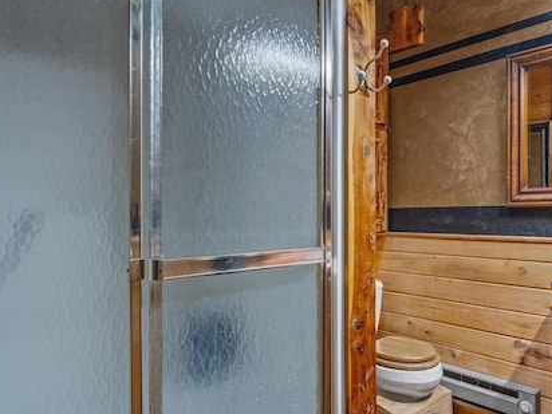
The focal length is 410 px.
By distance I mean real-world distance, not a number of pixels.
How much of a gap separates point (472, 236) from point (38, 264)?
202 cm

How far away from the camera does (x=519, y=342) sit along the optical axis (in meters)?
1.96

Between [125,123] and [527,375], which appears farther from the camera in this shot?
[527,375]

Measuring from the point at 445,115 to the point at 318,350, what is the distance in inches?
65.9

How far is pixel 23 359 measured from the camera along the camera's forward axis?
0.83 metres

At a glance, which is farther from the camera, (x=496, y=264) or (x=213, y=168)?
(x=496, y=264)

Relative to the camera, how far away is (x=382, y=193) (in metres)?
2.56

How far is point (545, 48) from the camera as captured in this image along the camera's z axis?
73.4 inches

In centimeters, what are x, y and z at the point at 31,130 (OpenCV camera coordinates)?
(-45, -14, 84)

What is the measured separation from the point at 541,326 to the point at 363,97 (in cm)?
151

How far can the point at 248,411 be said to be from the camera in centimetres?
111

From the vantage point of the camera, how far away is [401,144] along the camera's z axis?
2569 mm

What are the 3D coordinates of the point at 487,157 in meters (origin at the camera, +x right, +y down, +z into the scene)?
(1.15, -0.27, 2.11)

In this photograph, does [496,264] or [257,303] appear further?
[496,264]

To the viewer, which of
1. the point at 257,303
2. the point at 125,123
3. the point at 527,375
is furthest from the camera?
the point at 527,375

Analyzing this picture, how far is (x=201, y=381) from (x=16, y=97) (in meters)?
0.72

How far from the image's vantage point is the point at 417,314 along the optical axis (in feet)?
7.95

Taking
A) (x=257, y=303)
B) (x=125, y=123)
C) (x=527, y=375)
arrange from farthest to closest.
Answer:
(x=527, y=375) → (x=257, y=303) → (x=125, y=123)

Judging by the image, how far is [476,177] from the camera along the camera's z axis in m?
2.17

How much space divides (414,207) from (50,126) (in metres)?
2.08

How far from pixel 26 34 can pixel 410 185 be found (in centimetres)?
213

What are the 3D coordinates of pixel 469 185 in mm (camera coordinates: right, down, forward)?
(1089, -120, 2196)

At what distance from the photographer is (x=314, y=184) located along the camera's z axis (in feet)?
4.06
